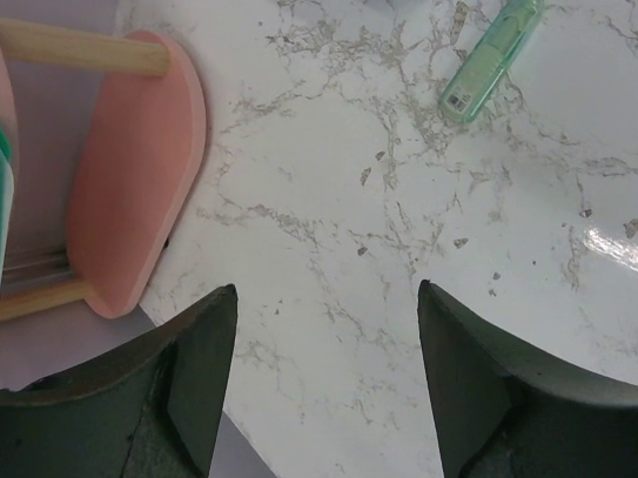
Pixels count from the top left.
the spot at [158, 82] depth estimate: 46.6 cm.
camera range to the spot at [96, 217]: 59.8 cm.
nearest pick (the spot at [200, 458], the spot at [624, 367]): The spot at [200, 458].
measured depth of the spot at [579, 246]: 27.7 cm.
distance camera to the spot at [582, 189]: 27.1 cm.
distance from camera to the spot at [432, 186]: 33.1 cm.
